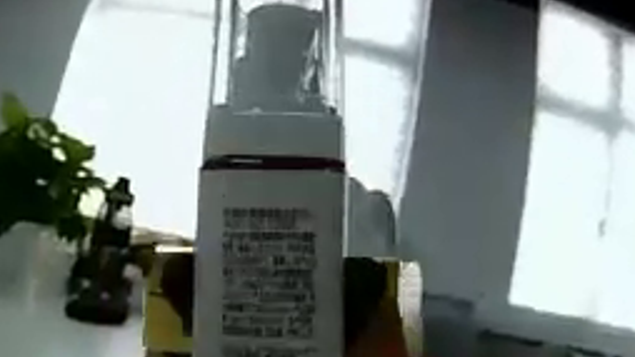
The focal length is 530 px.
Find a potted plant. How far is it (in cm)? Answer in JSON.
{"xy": [26, 173], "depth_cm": 95.9}
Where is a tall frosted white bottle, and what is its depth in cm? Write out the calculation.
Position in the image: (268, 228)
Opposite edges: (195, 268), (340, 270)
Size in the image = sqrt((340 - 195)**2 + (270 - 268)**2) = 145 px
True size ~ 2.8 cm
Depth = focal length * true size / size in the image = 530 * 2.8 / 145 = 10.2 cm
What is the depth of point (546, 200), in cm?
240.1
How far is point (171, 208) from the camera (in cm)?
244.9
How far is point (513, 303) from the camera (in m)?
2.371
